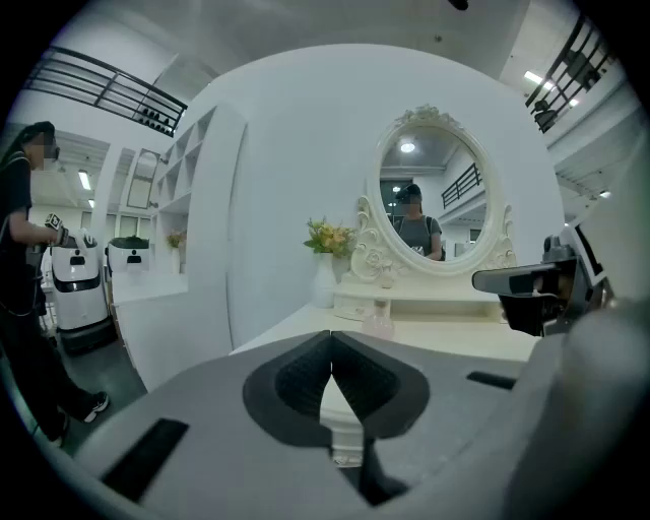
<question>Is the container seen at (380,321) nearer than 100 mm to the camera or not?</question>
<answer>No.</answer>
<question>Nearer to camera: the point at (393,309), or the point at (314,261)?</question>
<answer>The point at (393,309).</answer>
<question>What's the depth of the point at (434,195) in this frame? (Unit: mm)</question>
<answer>510 mm.</answer>
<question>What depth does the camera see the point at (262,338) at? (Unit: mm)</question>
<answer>316 mm.</answer>
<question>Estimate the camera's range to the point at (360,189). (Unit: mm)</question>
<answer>583 mm.</answer>
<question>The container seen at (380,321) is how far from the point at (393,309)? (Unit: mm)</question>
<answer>203 mm.</answer>
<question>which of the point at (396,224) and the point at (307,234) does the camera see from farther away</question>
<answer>The point at (307,234).</answer>
